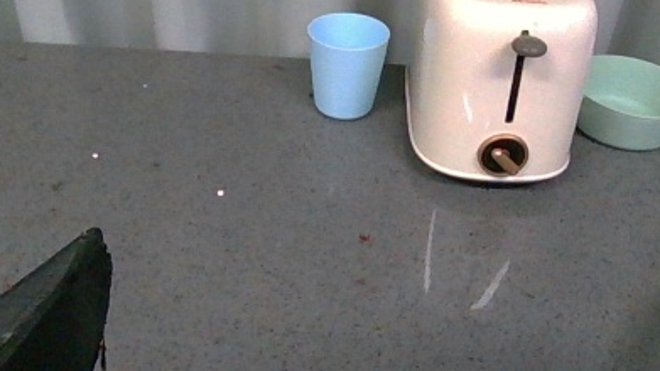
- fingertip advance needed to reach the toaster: 378 millimetres
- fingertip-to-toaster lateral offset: Right 122 millimetres
